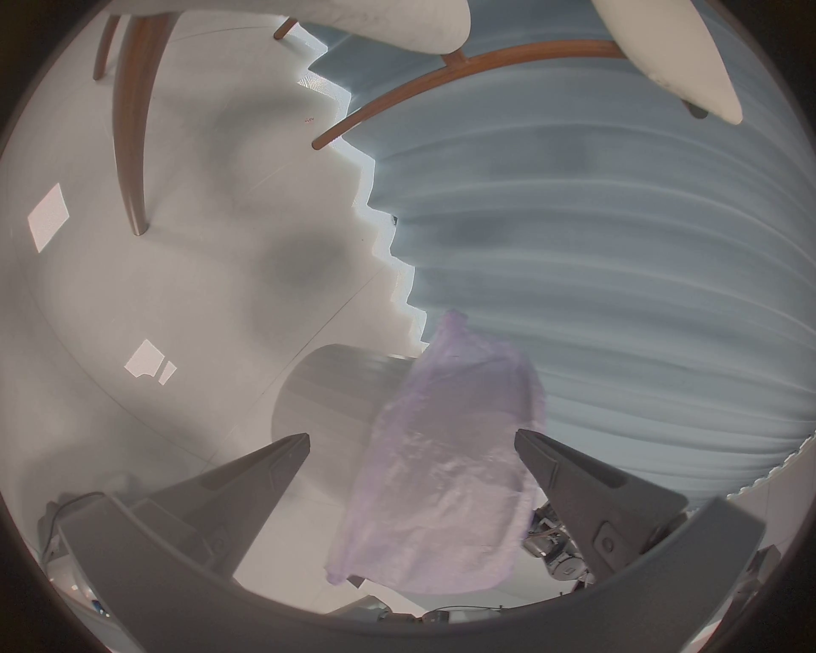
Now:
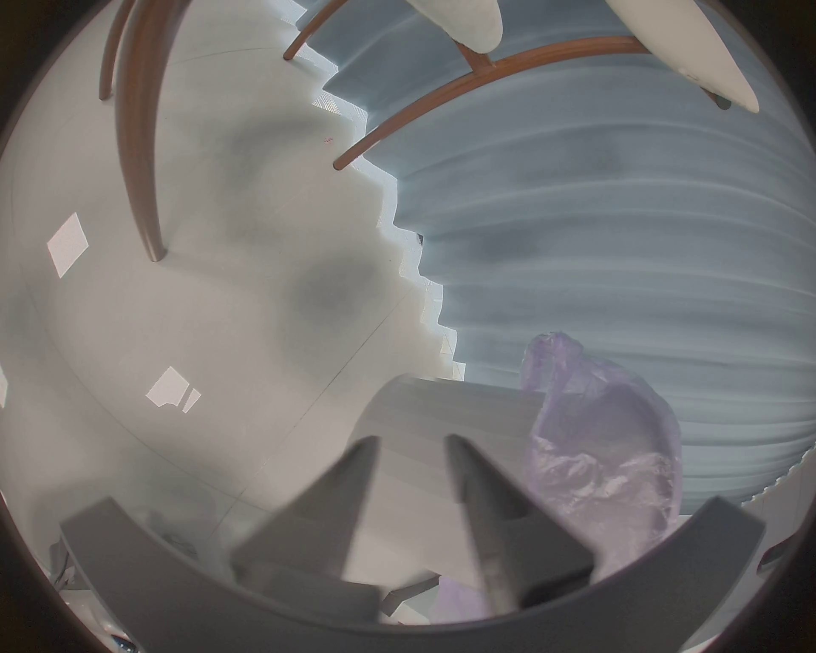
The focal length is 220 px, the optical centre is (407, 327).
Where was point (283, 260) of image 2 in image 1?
[257, 235]
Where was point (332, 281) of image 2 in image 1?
[303, 257]
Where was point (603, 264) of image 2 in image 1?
[564, 258]
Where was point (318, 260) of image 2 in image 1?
[290, 236]
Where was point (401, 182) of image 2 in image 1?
[378, 164]
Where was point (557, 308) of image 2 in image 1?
[520, 297]
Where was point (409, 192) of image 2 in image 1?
[384, 175]
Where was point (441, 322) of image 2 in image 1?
[411, 302]
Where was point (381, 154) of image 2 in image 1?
[360, 137]
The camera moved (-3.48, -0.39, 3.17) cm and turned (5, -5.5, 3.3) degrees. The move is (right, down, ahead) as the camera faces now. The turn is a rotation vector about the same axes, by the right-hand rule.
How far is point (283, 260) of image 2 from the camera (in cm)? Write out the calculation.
In image 1: (257, 235)
Lens distortion: too large to triangulate
Depth ≈ 38.3 cm
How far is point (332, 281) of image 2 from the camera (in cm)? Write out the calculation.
In image 1: (303, 257)
Lens distortion: too large to triangulate
Depth ≈ 47.4 cm
